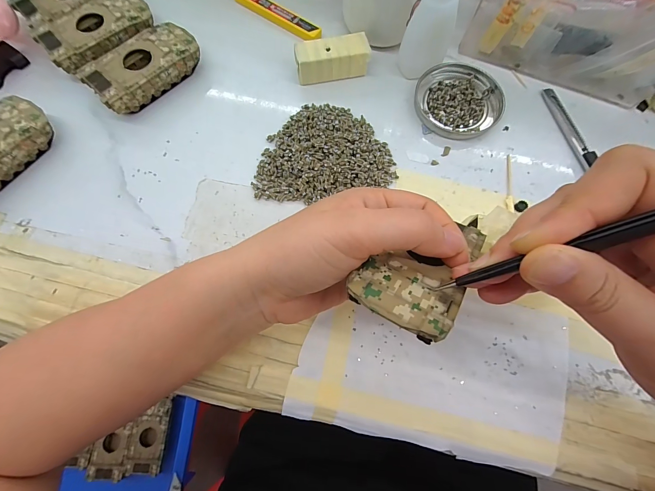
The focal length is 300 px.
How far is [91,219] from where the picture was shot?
243 mm

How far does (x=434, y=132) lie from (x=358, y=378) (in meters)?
0.219

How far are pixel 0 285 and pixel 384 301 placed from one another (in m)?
0.287

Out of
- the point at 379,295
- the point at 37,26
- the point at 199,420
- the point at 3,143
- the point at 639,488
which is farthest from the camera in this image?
the point at 199,420

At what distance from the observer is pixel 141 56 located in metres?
0.271

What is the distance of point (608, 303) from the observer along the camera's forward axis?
0.100m

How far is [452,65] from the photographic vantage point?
298 mm

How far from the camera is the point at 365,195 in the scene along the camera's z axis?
0.170 m

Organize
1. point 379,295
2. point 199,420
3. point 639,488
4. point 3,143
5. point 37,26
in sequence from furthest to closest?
point 199,420
point 37,26
point 3,143
point 639,488
point 379,295

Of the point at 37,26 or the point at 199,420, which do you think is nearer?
the point at 37,26

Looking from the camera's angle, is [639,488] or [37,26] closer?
[639,488]

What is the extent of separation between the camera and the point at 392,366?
8.40 inches

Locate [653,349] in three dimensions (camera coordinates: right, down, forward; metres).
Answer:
(0.106, 0.034, 0.098)

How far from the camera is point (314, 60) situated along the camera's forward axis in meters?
0.263

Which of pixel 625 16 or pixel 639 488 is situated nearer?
pixel 639 488

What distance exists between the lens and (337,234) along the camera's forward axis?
13.1 cm

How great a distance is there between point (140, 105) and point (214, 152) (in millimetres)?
82

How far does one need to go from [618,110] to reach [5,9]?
0.579 meters

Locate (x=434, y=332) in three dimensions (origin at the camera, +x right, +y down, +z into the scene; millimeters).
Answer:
(44, 36, 124)

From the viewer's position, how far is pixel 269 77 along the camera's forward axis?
0.951 feet

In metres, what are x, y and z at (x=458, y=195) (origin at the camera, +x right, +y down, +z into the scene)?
(0.112, -0.043, 0.255)

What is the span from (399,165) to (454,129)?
2.54 inches

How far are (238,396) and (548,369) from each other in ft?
0.722
